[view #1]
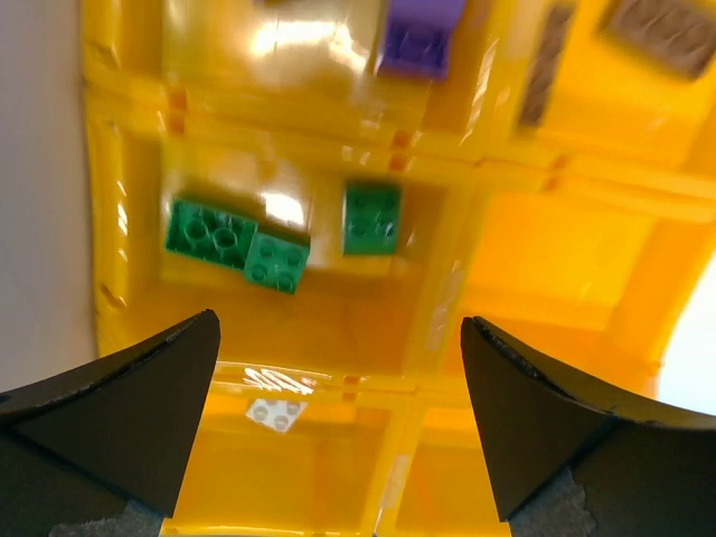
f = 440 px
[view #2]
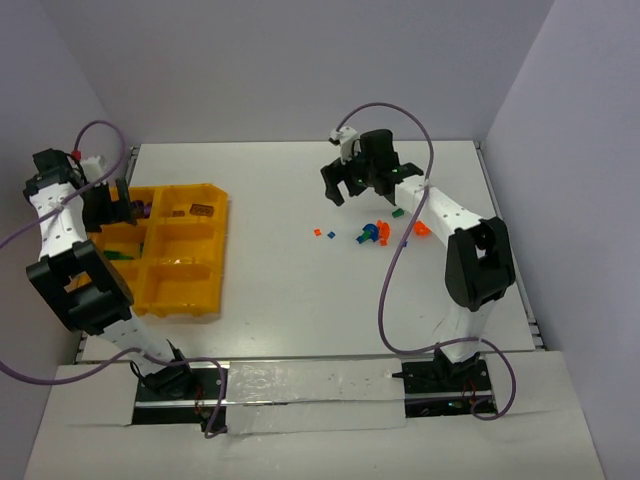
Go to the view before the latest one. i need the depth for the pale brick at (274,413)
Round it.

30 centimeters, roughly.

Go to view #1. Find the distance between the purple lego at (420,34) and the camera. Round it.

I'd estimate 20 centimeters.

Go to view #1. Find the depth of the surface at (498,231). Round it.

Roughly 28 centimeters.

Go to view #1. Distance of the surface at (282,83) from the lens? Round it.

Somewhere near 23 centimeters.

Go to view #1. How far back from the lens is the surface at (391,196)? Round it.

25 centimeters, roughly.

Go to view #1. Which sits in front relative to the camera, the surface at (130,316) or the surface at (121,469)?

The surface at (121,469) is closest.

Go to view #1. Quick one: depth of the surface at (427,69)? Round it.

Somewhere near 21 centimeters.

